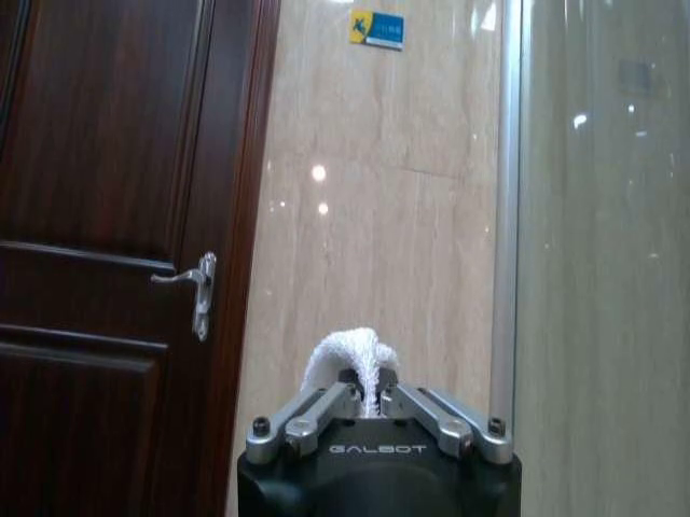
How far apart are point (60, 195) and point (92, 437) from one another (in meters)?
0.40

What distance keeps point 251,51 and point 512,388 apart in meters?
0.72

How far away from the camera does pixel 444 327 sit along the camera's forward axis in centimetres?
69.6

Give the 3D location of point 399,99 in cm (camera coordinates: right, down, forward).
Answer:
(10.5, -26.8, 74.7)

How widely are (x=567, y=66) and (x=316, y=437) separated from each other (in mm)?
895

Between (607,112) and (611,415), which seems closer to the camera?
(611,415)

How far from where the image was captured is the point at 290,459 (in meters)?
0.12

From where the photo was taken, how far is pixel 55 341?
0.73 m

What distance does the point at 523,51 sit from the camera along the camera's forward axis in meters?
0.75

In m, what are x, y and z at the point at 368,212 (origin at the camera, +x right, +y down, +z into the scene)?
(0.037, -0.082, 0.713)

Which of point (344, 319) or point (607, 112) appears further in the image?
point (607, 112)

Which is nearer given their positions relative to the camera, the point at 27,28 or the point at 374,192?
the point at 374,192

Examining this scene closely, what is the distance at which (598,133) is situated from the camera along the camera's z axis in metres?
0.76

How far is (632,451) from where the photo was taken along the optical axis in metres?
0.68

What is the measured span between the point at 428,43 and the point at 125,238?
74.4 cm

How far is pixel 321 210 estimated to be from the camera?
0.71 metres

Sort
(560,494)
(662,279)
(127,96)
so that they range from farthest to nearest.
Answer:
(127,96), (662,279), (560,494)

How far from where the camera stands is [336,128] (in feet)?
2.39

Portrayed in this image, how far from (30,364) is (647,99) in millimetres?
1405

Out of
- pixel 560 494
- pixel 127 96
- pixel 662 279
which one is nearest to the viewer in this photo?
pixel 560 494

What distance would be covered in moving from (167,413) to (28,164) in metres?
0.52

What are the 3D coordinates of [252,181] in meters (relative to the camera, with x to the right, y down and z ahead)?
(-0.193, -0.126, 0.690)

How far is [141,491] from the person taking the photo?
28.21 inches
